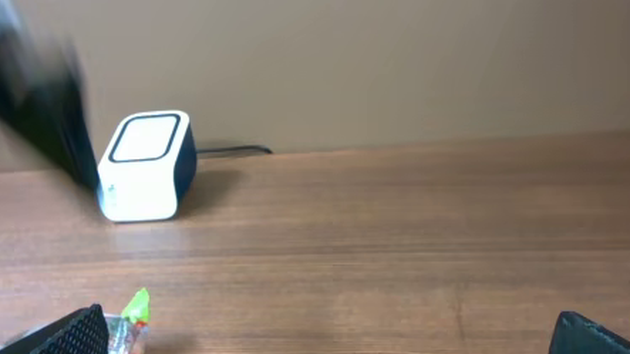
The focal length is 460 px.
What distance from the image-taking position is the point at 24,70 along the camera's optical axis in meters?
0.20

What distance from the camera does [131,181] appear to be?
497mm

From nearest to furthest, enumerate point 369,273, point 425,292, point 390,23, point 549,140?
point 425,292 → point 369,273 → point 390,23 → point 549,140

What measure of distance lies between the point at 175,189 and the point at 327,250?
188mm

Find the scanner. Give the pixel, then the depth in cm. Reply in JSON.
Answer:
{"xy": [145, 165], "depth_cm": 50.0}

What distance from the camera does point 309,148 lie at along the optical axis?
2.102 ft

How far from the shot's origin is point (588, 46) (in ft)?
1.76

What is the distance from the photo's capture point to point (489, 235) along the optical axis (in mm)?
426

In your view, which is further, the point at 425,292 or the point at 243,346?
the point at 425,292

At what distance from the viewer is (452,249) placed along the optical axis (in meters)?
0.41

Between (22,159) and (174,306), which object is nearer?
(174,306)

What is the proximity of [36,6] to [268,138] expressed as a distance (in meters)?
0.33

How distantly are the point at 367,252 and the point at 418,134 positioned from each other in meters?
0.24

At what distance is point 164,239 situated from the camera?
0.48 meters

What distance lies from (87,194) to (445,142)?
19.11 inches

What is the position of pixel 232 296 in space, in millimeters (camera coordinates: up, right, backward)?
(-100, -69, -392)

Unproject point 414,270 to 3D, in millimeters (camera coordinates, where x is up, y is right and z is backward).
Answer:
(-80, 85, -393)

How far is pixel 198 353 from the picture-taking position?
340mm
